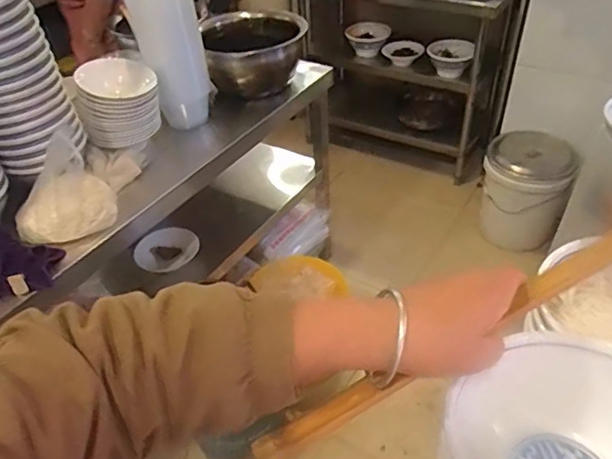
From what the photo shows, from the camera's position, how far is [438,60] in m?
2.23

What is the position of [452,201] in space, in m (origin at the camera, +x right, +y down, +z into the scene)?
(0.673, -0.124, 2.469)

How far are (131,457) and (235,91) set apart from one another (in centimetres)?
122.9

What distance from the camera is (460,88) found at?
7.311ft

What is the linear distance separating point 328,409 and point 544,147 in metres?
1.80

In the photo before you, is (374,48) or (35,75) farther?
(374,48)

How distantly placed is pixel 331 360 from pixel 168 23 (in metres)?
1.25

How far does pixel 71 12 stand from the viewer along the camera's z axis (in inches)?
73.89

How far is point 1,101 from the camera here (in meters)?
1.00

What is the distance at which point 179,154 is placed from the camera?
52.08 inches

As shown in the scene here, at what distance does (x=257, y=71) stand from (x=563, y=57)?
3.839 feet

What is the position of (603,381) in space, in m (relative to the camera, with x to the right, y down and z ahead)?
(0.244, 0.125, 0.434)

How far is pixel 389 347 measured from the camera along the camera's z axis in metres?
0.35

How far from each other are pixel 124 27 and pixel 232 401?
163.9 cm

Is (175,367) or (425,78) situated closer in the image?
(175,367)

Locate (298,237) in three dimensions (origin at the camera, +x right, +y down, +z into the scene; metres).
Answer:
(-0.026, 0.031, 1.810)

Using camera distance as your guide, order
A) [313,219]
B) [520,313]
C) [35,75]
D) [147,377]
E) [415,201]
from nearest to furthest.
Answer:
[147,377] → [520,313] → [35,75] → [313,219] → [415,201]

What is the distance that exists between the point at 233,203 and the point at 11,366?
4.162 feet

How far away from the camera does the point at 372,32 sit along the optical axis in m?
2.43

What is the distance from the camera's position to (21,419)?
0.869 ft

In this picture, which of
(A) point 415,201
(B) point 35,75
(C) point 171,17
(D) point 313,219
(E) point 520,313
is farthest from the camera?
(A) point 415,201

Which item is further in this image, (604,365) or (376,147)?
(376,147)

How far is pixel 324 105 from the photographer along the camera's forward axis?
1.72m
